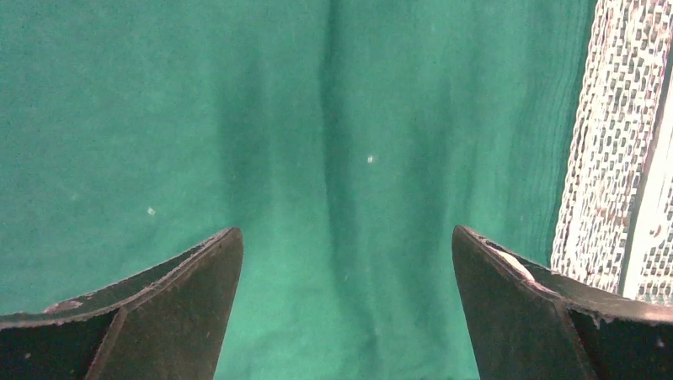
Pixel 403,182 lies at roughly 21.9 cm from the camera.
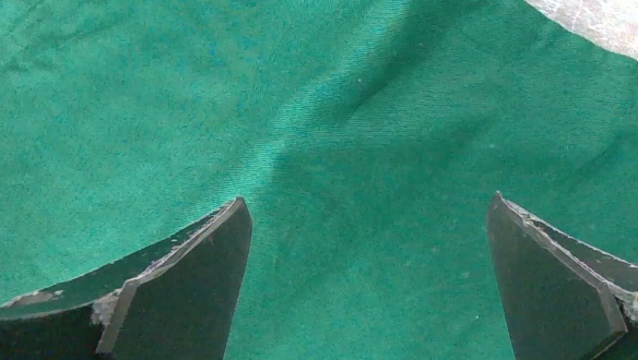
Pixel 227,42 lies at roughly 23.4 cm from the camera.
